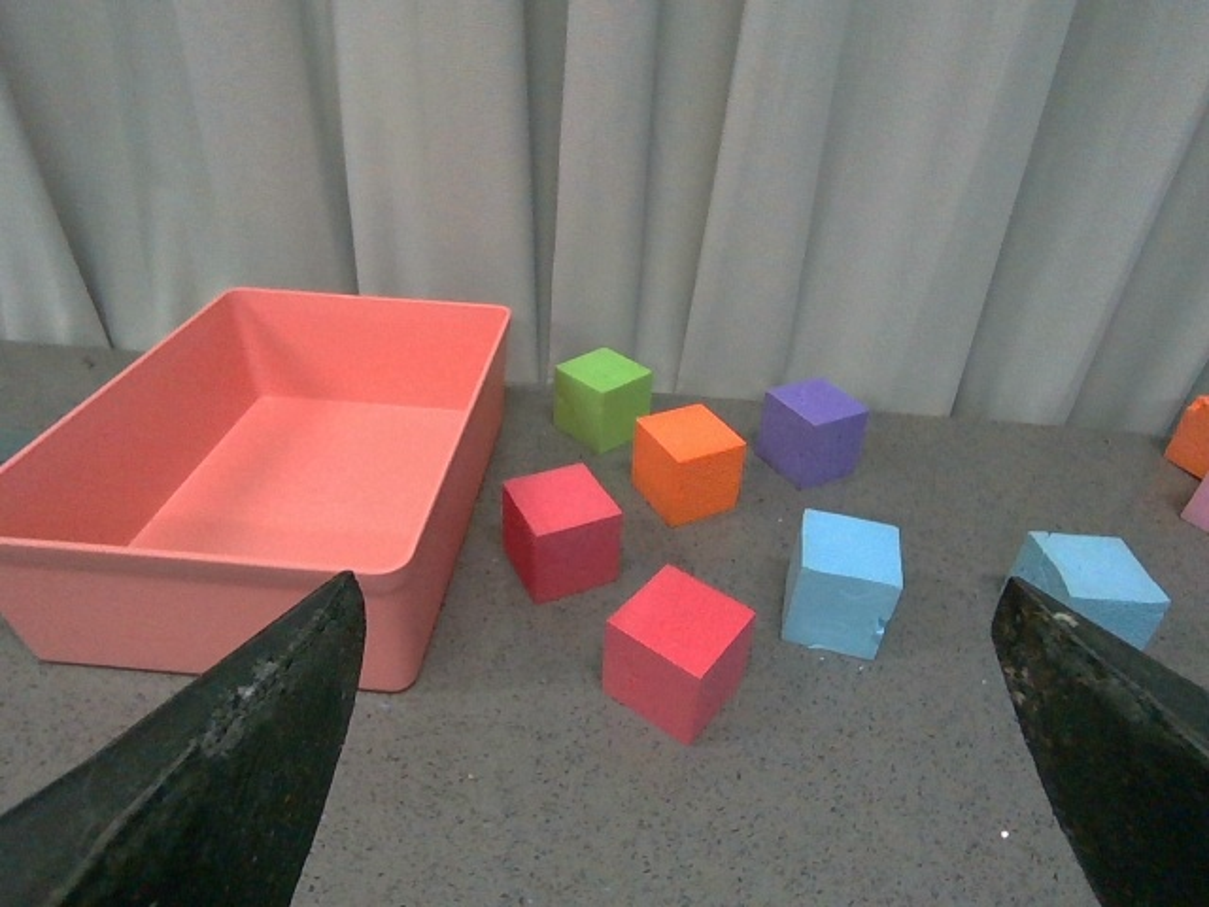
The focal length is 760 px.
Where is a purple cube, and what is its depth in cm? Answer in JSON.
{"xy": [813, 426], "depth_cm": 58.2}
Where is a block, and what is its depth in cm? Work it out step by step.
Position in the image: (677, 641)
Opposite edges: (636, 711), (713, 590)
Apparent size = √((713 − 636)² + (711 − 590)²) = 143 px
Physical size ≈ 7.9 cm
Distance from the camera = focal length × physical size / apparent size = 760 × 7.9 / 143 = 42.0 cm
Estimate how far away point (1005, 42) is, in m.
0.54
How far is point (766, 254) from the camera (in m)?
0.64
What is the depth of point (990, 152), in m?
0.58
